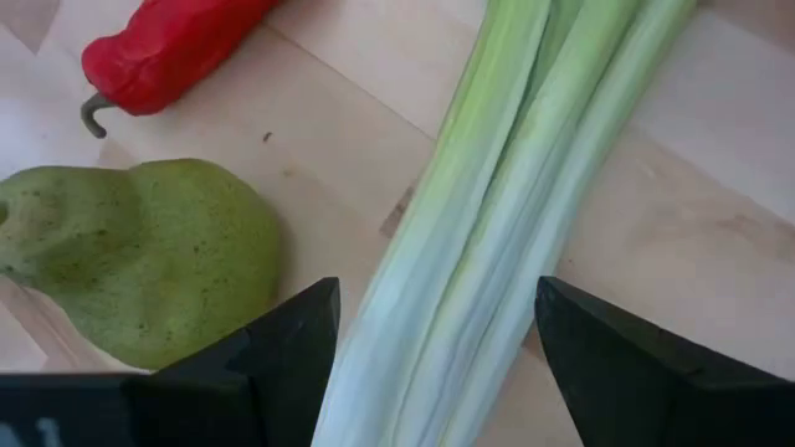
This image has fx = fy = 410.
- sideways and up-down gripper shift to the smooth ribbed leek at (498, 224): right: 1.9 cm, up: 1.2 cm
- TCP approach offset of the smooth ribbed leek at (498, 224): 1.8 cm
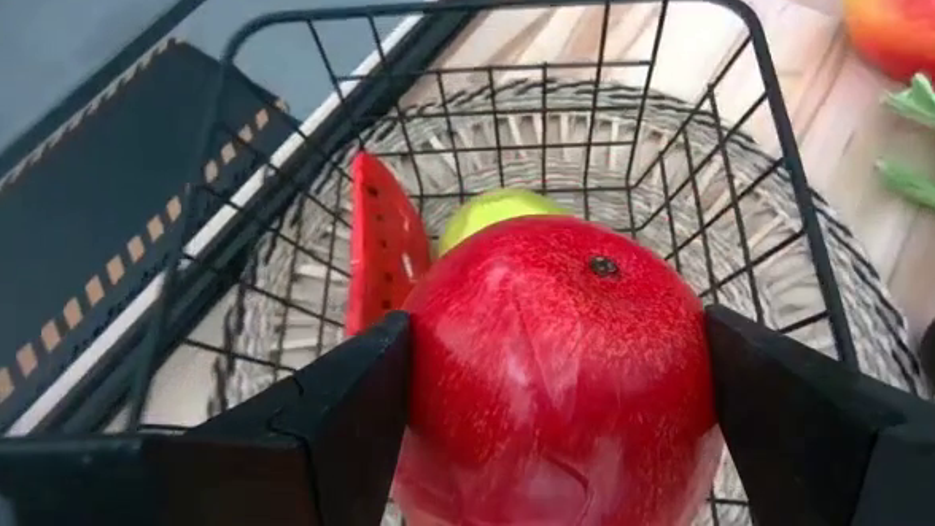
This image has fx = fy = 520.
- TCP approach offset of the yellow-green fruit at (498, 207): 13.7 cm
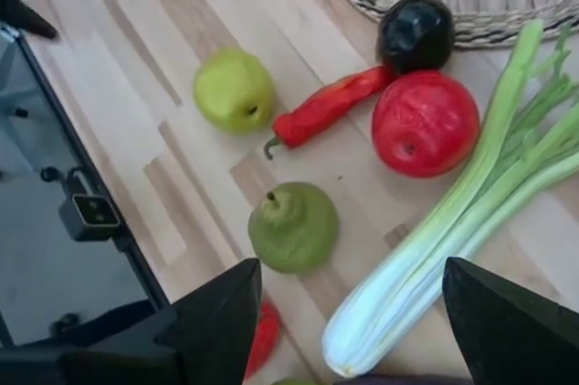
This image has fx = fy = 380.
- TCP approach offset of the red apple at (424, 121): 17.2 cm
